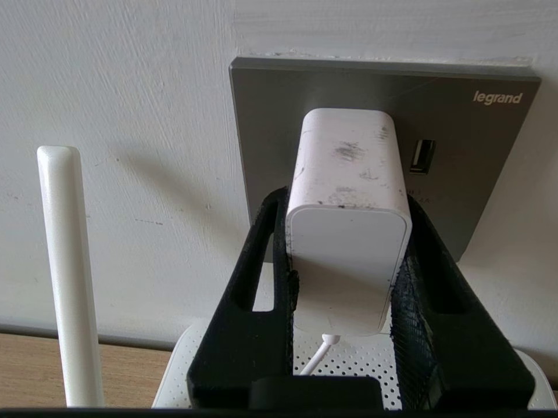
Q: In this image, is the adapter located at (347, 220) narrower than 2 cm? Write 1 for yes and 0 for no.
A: 0
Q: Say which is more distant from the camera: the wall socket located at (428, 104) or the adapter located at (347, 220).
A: The wall socket
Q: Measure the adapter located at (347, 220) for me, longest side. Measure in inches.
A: 2.9 in
